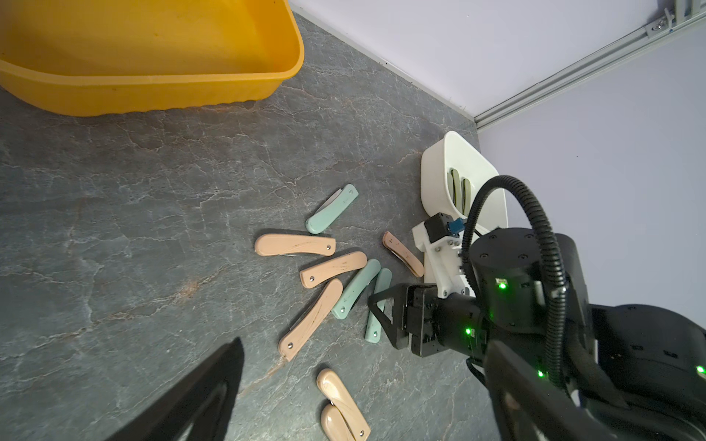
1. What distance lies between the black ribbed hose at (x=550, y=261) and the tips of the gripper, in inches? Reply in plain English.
The black ribbed hose at (x=550, y=261) is located 4.9 in from the end effector's fingertips.
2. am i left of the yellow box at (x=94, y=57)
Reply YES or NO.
NO
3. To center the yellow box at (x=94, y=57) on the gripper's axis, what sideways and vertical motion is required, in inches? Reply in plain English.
The sideways and vertical offset from the gripper's axis to the yellow box at (x=94, y=57) is 8.9 in to the left and 4.2 in up.
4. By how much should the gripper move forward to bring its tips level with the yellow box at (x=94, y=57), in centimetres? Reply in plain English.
The axial distance from the jaws to the yellow box at (x=94, y=57) is 18.7 cm.
